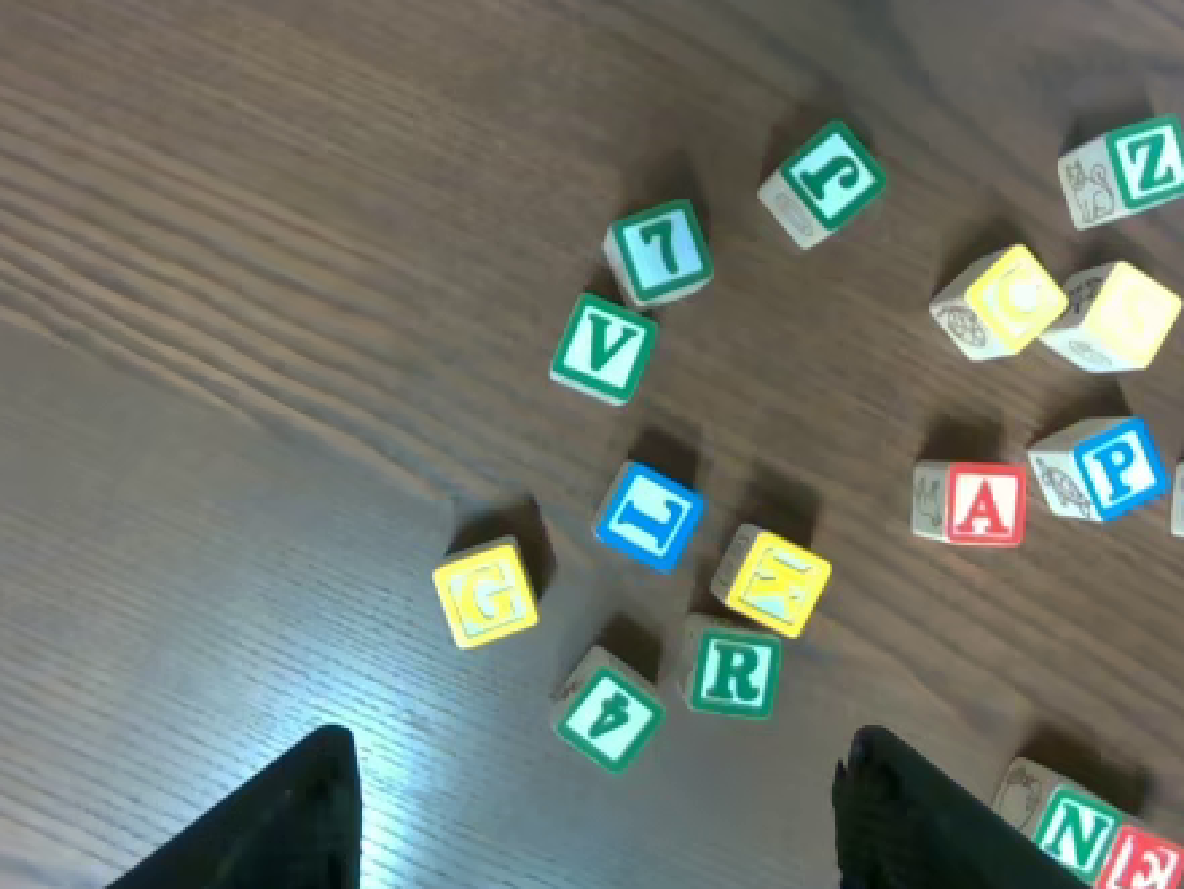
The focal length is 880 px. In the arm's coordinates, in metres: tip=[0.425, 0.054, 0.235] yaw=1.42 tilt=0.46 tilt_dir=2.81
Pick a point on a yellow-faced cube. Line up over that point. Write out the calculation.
Yellow-faced cube: pixel (481, 578)
Spot straight below the gripper: (531, 554)
Gap right in the picture ≈ -0.018 m
Gap up in the picture ≈ -0.006 m
Picture right, in the arm's axes = (cos(yaw), sin(yaw)) = (cos(1.42), sin(1.42)) = (0.150, 0.989)
Picture up, in the arm's axes = (-sin(yaw), cos(yaw)) = (-0.989, 0.150)
Move = gap right × picture right + gap up × picture up = -0.018 × (0.150, 0.989) + (-0.006) × (-0.989, 0.150) = (0.003, -0.019) m
Goal = tip + move = (0.425, 0.054) + (0.003, -0.019) = (0.428, 0.035) m
Length of the move = √(0.003² + (-0.019)²) = 0.019 m
Lined up already (within 0.02 m)? 0.019 < 0.02, so yes
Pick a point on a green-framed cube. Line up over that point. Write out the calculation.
Green-framed cube: pixel (653, 243)
Spot straight below the gripper: (531, 554)
Gap right in the picture ≈ 0.041 m
Gap up in the picture ≈ 0.112 m
Picture right, in the arm's axes = (cos(yaw), sin(yaw)) = (cos(1.42), sin(1.42)) = (0.150, 0.989)
Picture up, in the arm's axes = (-sin(yaw), cos(yaw)) = (-0.989, 0.150)
Move = gap right × picture right + gap up × picture up = 0.041 × (0.150, 0.989) + 0.112 × (-0.989, 0.150) = (-0.105, 0.057) m
Goal = tip + move = (0.425, 0.054) + (-0.105, 0.057) = (0.320, 0.111) m
Length of the move = √((-0.105)² + 0.057²) = 0.119 m
Lined up already (within 0.02 m)? 0.119 ≥ 0.02, so no
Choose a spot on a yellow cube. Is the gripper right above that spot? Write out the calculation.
Yellow cube: pixel (1107, 334)
Spot straight below the gripper: (531, 554)
Gap right in the picture ≈ 0.208 m
Gap up in the picture ≈ 0.084 m
Picture right, in the arm's axes = (cos(yaw), sin(yaw)) = (cos(1.42), sin(1.42)) = (0.150, 0.989)
Picture up, in the arm's axes = (-sin(yaw), cos(yaw)) = (-0.989, 0.150)
Move = gap right × picture right + gap up × picture up = 0.208 × (0.150, 0.989) + 0.084 × (-0.989, 0.150) = (-0.052, 0.218) m
Goal = tip + move = (0.425, 0.054) + (-0.052, 0.218) = (0.373, 0.272) m
Length of the move = √((-0.052)² + 0.218²) = 0.224 m
Lined up (within 0.02 m)? 0.224 ≥ 0.02, so no
